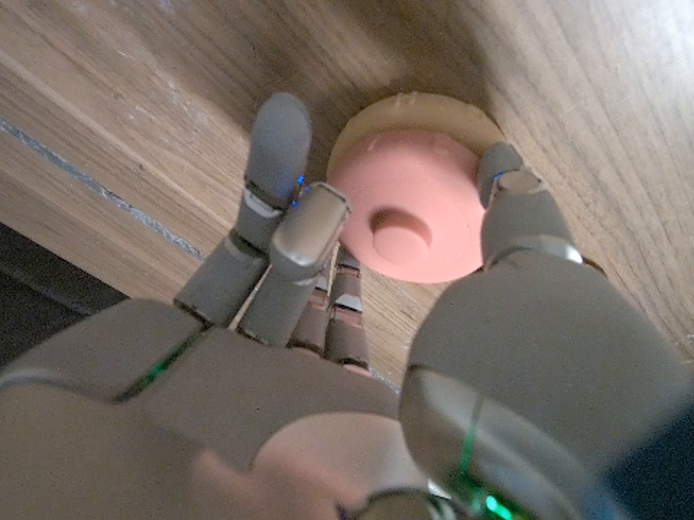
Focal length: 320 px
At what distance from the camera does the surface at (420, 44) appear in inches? ~5.0 inches
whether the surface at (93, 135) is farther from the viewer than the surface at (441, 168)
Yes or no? yes
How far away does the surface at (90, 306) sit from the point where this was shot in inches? ~17.4 inches
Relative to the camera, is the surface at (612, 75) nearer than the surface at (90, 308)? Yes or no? yes
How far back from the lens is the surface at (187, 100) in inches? ~7.0 inches
